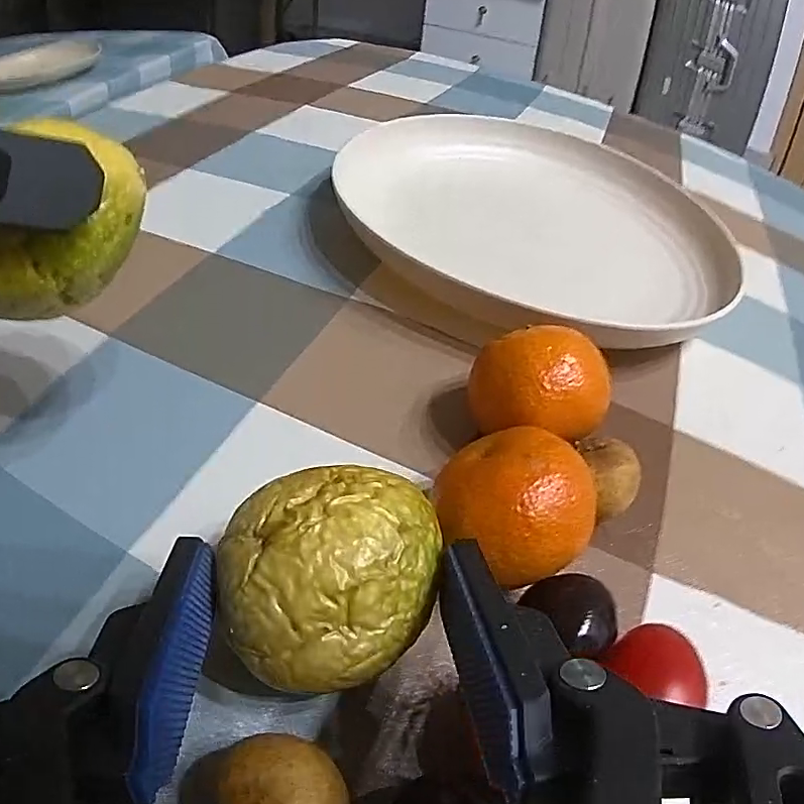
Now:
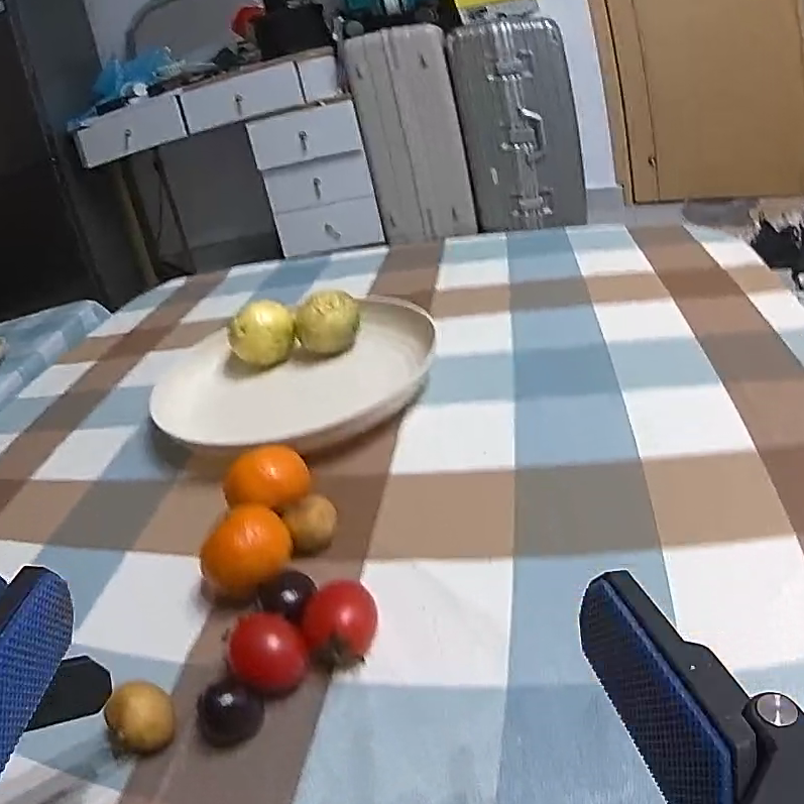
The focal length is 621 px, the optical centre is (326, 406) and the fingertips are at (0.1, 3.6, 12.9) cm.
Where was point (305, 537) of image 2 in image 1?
[596, 507]
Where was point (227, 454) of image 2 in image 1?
[449, 296]
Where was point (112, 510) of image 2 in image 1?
[237, 315]
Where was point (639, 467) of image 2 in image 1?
out of view
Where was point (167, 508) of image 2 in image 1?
[333, 346]
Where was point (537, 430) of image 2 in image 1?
out of view
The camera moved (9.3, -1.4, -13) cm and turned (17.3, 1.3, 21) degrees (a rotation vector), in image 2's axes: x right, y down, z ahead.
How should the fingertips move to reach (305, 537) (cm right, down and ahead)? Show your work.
In image 1: (596, 507)
Lens distortion: large, but it has little effect on this depth
With the camera's turn undone = (596, 507) rotated by (-17.3, -1.3, -21) degrees = (653, 596)
Parallax in x = 653 - 305 = 348 px
Pixels from centre = 653 - 326 = 327 px
Depth = (focal length * move right - pixels from centre * move ahead) / parallax = (621 * 9.3 - 327 * (-13)) / 348 = (5775.3 - (-4251)) / 348 = 10026.3 / 348 = 28.8 cm
Right of the camera = (x - centre x) * depth / focal length = (305 - 326) * 28.8 / 621 = -1.0 cm
Down from the camera = (y - centre y) * depth / focal length = (537 - 406) * 28.8 / 621 = 6.1 cm
Offset = (right, down, depth) - fingertips = (-1.0, 6.1, 28.8) - (0.1, 3.6, 12.9) = (-1.1, 2.5, 15.9) cm
Between the fingers? no
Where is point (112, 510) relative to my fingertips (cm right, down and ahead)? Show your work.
In image 1: (237, 315)
Lens distortion: too large to triangulate
Depth by eye ≈ 35.5 cm
Right of the camera ≈ -12.9 cm
Down from the camera ≈ 6.3 cm
Offset = (right, down, depth) - fingertips = (-12.9, 6.3, 35.5) - (0.1, 3.6, 12.9) = (-13.0, 2.7, 22.6) cm
Between the fingers? no
